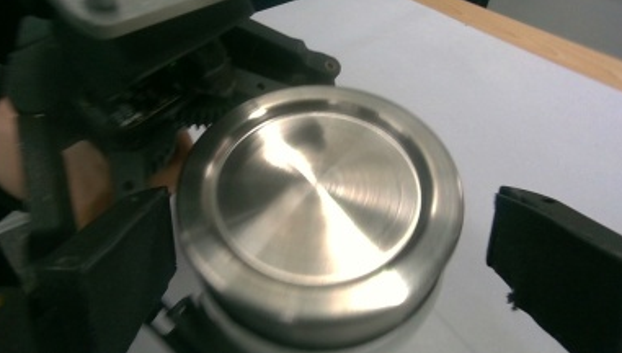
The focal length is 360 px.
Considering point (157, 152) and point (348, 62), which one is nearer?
point (157, 152)

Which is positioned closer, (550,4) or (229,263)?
(229,263)

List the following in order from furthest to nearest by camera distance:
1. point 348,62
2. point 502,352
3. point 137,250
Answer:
point 348,62
point 502,352
point 137,250

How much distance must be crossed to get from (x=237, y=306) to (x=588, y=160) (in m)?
0.32

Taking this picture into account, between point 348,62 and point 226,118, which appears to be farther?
point 348,62

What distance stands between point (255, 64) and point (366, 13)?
0.40m

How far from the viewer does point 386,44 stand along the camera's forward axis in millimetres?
420

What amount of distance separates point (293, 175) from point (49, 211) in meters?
0.06

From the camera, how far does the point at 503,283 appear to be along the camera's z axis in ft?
0.72

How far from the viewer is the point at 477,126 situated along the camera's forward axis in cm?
32.0

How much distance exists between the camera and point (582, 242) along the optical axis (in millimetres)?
69

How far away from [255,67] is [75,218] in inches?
3.03

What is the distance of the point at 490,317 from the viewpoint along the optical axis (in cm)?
20.7

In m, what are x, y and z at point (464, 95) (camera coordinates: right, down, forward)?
(0.149, -0.079, 0.351)

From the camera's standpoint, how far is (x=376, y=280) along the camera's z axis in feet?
0.30

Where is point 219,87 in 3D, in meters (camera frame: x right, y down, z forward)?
(-0.029, -0.028, 0.113)

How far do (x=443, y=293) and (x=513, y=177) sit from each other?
0.398ft

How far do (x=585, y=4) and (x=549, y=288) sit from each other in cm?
174.7

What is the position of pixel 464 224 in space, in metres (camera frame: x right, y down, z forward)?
(0.107, 0.034, 0.251)

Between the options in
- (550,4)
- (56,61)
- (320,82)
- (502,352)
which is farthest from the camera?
(550,4)

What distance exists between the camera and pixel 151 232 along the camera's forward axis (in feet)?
0.24

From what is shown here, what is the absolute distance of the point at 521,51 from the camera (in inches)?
15.95

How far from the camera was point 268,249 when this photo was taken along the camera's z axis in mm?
96
